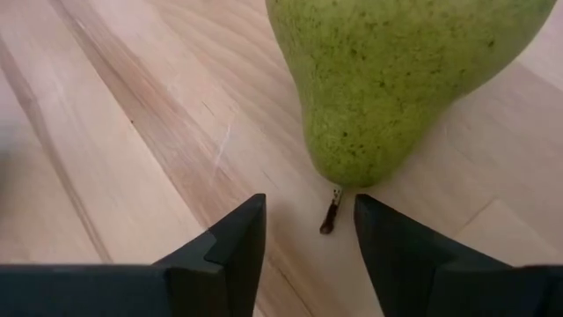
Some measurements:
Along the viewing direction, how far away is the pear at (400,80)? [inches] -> About 2.8 in
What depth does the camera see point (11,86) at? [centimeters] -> About 17.0 cm
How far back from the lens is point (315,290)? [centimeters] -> About 10.8 cm
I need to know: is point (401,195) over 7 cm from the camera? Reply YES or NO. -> YES
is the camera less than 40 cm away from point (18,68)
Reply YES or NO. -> YES
